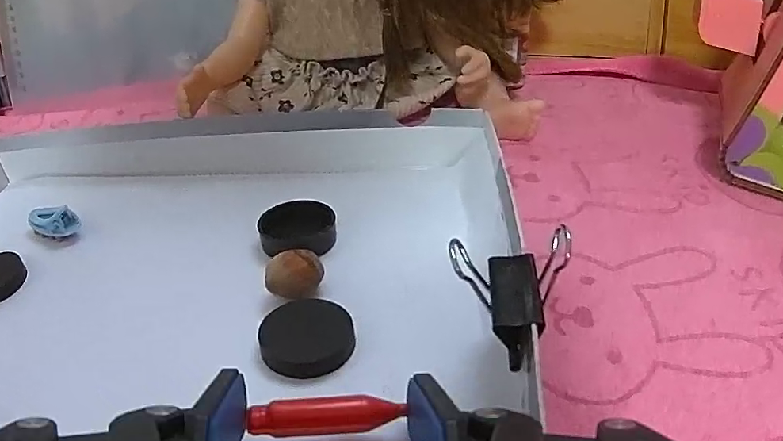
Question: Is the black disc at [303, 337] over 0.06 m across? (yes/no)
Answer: No

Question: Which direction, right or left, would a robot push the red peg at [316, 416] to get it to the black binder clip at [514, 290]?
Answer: Right

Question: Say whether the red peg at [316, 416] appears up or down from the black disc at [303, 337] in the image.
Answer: Down

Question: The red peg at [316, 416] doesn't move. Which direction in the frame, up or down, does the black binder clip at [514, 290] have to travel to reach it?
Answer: Down

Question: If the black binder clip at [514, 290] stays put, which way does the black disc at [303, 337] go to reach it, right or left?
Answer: Right

